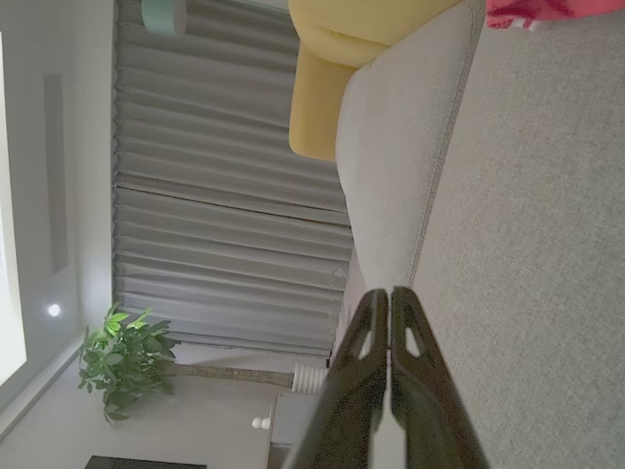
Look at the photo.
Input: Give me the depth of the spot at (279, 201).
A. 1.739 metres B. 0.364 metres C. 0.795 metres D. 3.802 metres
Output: D
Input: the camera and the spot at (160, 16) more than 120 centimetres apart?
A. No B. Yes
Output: B
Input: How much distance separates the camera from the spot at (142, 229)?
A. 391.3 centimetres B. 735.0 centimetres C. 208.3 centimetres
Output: A
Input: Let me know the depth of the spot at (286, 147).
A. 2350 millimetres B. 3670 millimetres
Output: B
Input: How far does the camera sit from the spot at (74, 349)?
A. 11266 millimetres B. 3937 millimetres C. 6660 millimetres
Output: B
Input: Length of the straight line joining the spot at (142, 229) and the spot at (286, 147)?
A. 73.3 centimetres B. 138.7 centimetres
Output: B
